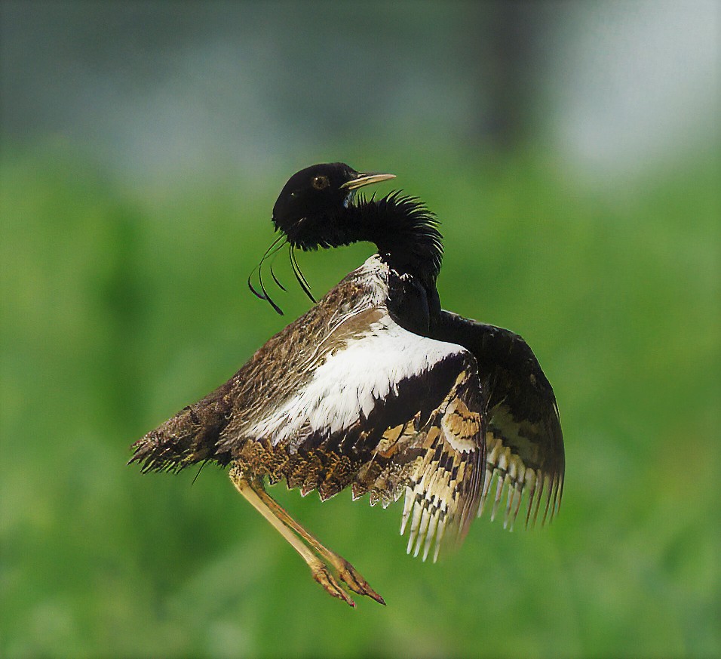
The distance from the camera to the bird at (374, 389) is 1048 mm.
From the viewpoint of this photo, pixel (329, 367) is 1096 mm away.
Pixel (309, 178) has a depth from the camera of 1084 mm.
